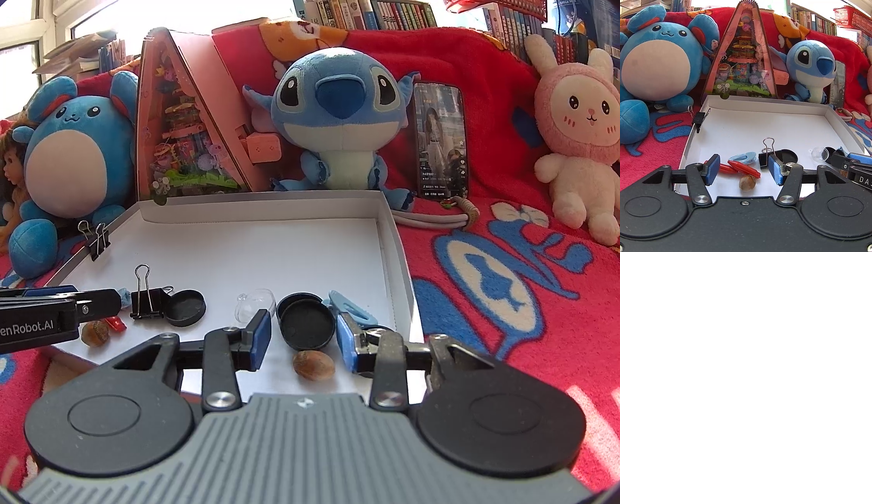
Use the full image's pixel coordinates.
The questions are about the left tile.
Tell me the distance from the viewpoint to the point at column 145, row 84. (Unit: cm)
I'd say 25.7 cm.

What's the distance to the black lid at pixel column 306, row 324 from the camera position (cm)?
I'd say 18.1 cm.

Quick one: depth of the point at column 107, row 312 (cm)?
Looks like 15.2 cm.

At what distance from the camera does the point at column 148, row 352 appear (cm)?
Roughly 7.6 cm from the viewpoint.

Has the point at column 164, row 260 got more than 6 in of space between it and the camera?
yep

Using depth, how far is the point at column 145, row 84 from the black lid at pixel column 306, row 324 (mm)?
~312 mm

